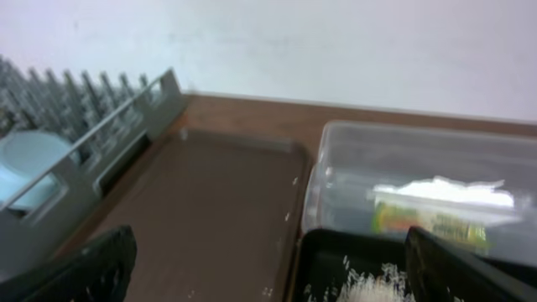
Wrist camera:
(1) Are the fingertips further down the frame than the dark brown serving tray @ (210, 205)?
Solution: Yes.
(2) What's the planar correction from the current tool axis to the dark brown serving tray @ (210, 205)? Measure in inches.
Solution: 3.4 inches to the left; 7.1 inches down.
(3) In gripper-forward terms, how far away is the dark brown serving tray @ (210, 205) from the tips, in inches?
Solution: 10.7 inches.
